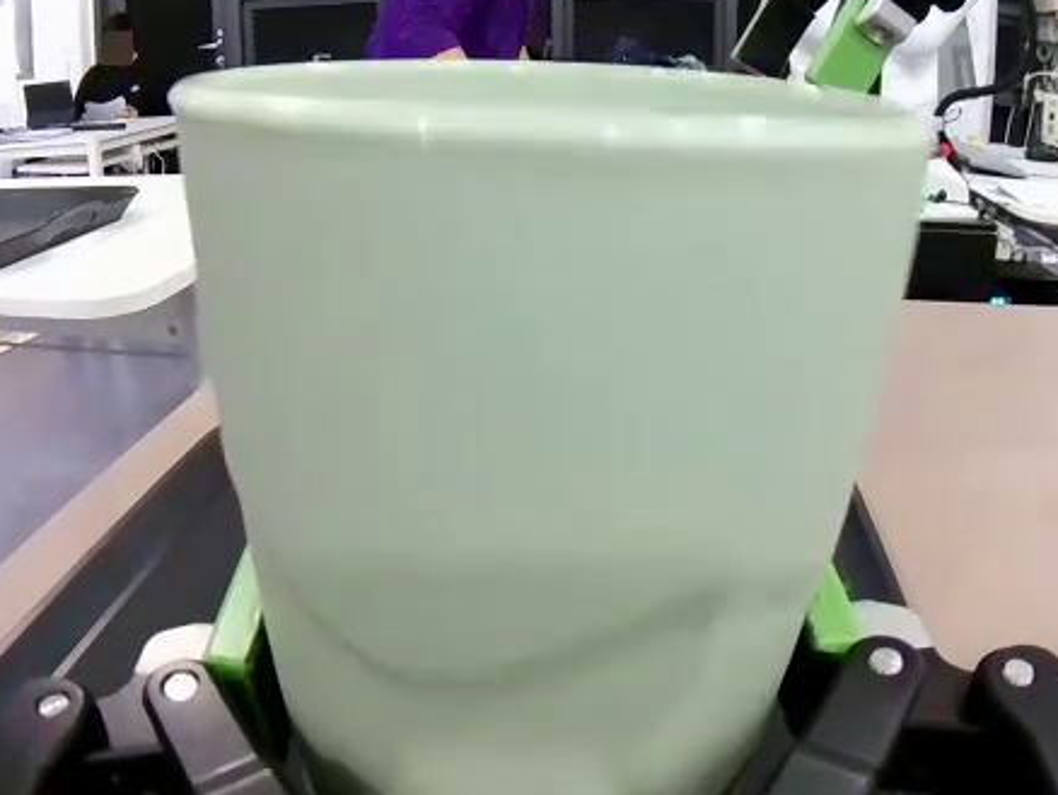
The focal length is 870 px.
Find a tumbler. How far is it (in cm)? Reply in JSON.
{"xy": [547, 421], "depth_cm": 7.0}
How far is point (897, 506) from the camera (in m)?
0.32
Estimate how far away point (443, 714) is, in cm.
8.5
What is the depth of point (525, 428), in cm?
7.0
